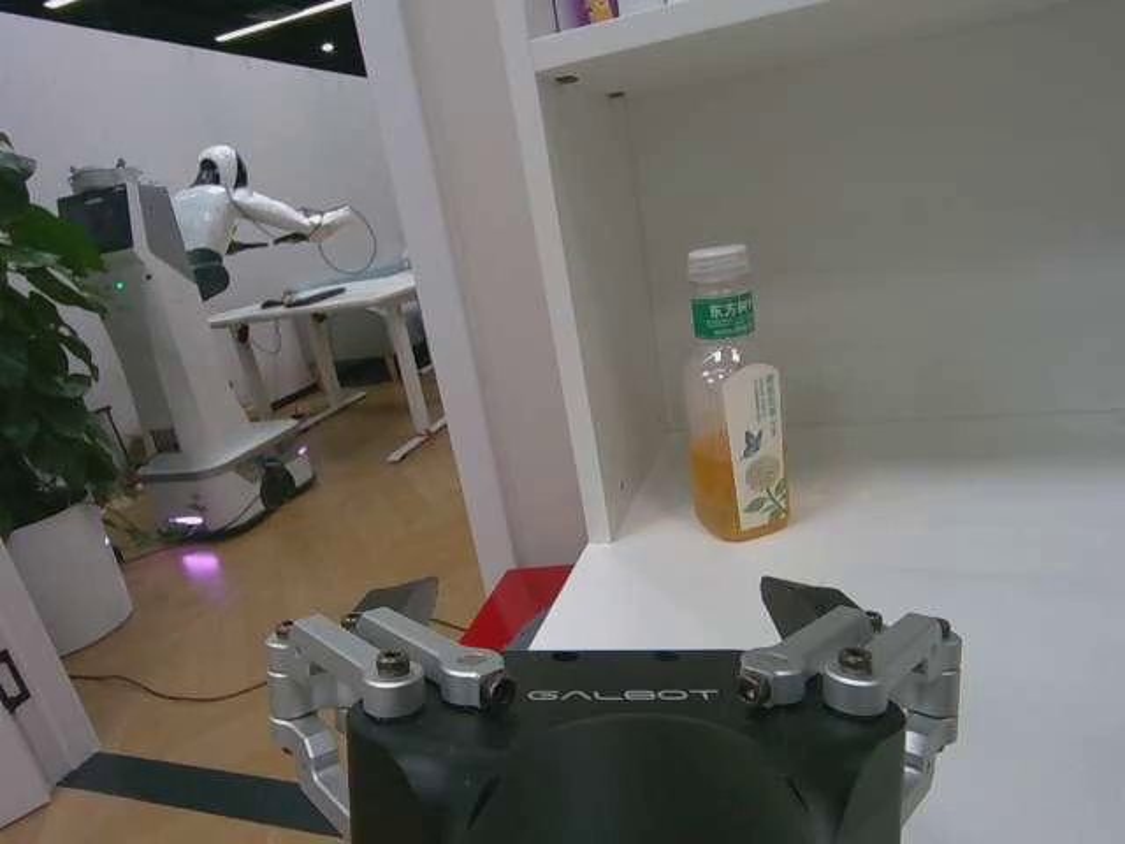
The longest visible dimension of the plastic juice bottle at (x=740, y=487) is 20.4 cm.
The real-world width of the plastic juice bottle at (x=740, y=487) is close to 6.3 cm.
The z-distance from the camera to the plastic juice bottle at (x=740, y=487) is 47.9 cm.
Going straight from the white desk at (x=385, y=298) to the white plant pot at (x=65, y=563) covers 158.5 cm.
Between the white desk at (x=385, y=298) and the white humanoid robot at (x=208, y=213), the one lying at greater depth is the white desk.
